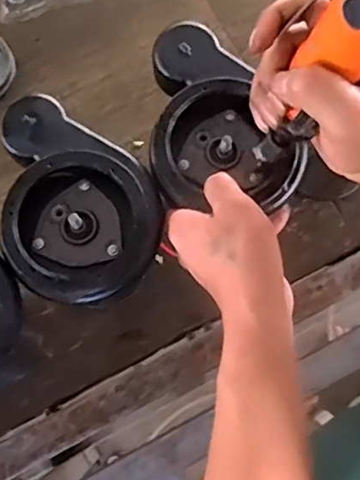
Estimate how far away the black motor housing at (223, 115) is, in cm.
46.1
